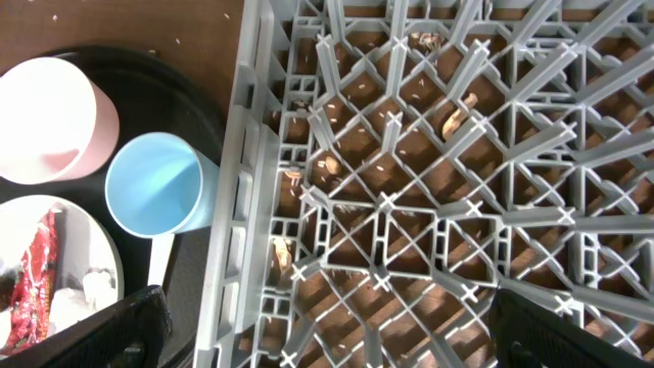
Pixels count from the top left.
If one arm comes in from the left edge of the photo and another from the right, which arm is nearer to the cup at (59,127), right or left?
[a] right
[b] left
[b]
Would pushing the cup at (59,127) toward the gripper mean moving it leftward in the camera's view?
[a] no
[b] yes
[a]
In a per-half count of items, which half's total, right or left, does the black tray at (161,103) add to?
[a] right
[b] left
[b]
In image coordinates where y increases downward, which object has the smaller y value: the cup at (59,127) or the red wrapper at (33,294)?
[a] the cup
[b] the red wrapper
[a]
